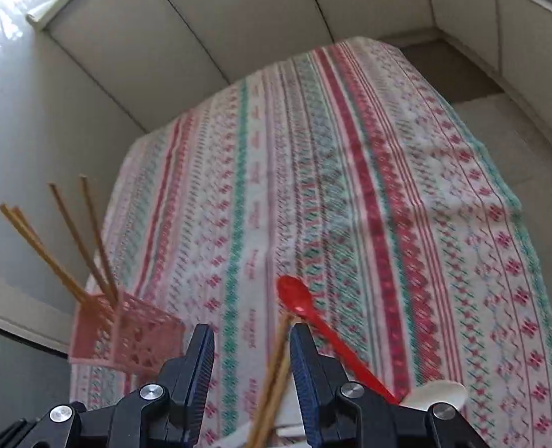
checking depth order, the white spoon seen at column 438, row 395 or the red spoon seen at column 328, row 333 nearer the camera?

the white spoon

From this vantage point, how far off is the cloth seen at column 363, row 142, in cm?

36.4 cm

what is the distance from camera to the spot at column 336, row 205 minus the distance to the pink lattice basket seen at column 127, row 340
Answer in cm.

9.2 cm

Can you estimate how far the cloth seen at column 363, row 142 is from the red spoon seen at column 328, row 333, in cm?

23.3 cm

